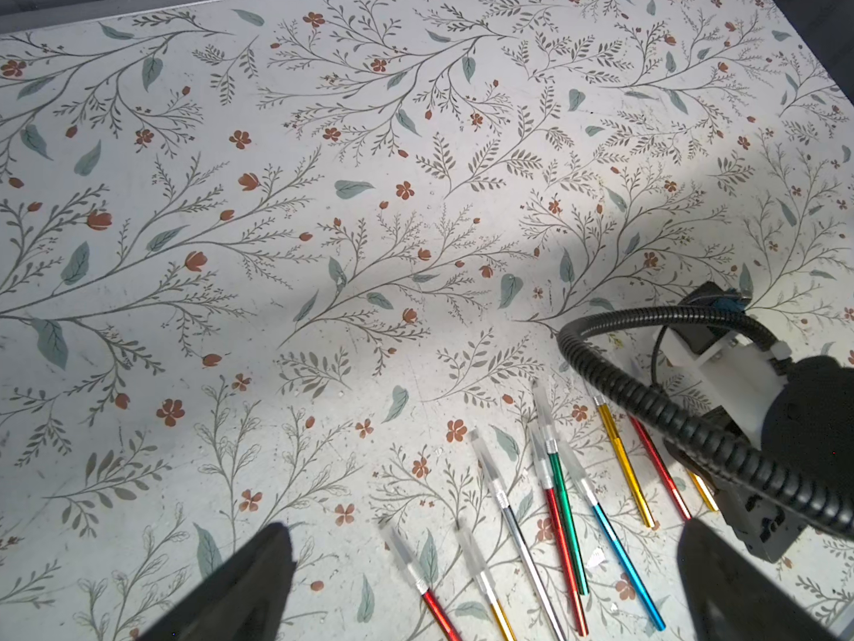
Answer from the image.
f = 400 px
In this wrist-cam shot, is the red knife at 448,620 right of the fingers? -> No.
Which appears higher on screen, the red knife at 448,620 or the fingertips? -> The fingertips.
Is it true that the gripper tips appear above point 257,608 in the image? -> Yes.
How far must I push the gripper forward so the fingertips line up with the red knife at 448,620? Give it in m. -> 0.086 m.
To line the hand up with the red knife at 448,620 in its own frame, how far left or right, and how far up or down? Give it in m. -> Left 0.021 m / down 0.199 m.
